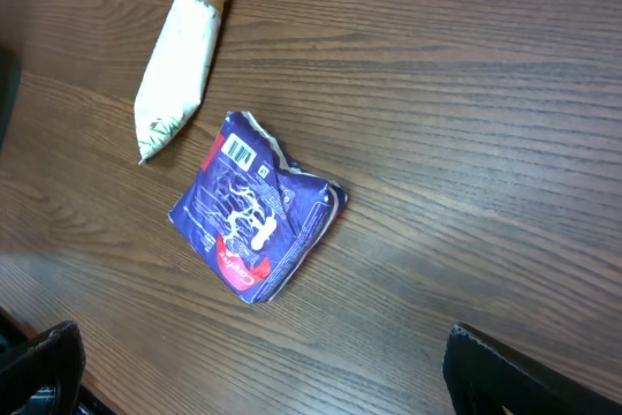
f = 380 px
Prompt: Should the hand be moved left or right to match up with the barcode label?
Response: left

Prompt: How far does the purple packet sit to either side of the jaws (cm)? Digits only. Count right as positive.
Response: -0.6

Prompt: How far from the camera would you say the purple packet is (cm)? Digits only.
Response: 31.1

Prompt: Find the depth of the barcode label. (in cm) Digits only.
Response: 32.4

